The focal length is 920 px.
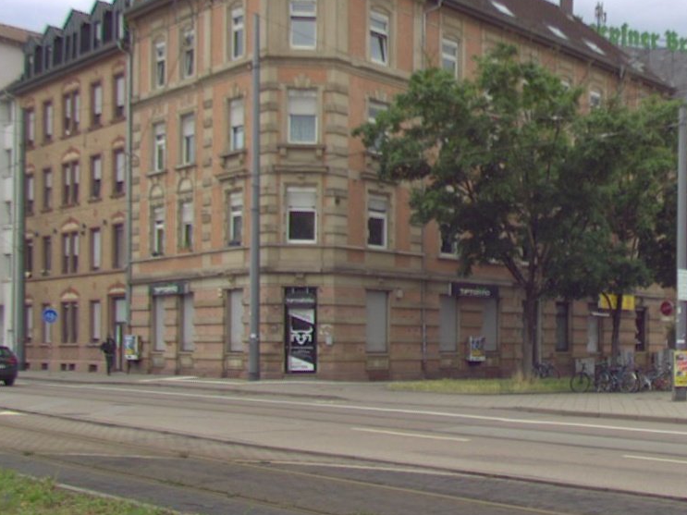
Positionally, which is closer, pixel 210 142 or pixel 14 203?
pixel 210 142

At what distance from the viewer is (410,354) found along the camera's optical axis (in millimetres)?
36775

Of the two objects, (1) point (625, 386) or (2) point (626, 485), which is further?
(1) point (625, 386)

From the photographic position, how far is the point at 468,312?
39.1 metres

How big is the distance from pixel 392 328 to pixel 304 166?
22.4ft

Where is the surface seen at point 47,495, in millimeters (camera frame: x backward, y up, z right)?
(-9000, -2130, -2654)

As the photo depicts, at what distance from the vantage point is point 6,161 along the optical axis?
180ft

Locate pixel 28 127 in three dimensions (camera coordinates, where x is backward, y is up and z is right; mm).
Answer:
(-53005, 6451, -16019)

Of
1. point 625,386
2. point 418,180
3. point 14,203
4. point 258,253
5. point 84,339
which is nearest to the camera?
point 625,386

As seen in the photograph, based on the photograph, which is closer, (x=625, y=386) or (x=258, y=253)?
(x=625, y=386)

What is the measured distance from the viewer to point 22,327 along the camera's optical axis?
5010 cm

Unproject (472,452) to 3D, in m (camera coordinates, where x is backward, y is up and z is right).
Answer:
(-12.93, -2.70, 1.83)

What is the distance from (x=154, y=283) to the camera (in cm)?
4114

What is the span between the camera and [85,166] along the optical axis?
47.0 meters

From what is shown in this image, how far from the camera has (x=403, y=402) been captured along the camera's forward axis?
25466 mm

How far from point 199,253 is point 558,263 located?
49.9 feet

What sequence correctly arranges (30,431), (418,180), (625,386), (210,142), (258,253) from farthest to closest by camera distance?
(210,142) → (258,253) → (418,180) → (625,386) → (30,431)

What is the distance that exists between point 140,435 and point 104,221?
30.6m

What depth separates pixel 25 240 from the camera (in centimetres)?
5200

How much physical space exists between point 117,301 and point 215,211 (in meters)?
9.41

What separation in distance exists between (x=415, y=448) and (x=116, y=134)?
34.1 metres

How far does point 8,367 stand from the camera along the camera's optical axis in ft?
113

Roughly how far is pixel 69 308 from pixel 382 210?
61.7 ft
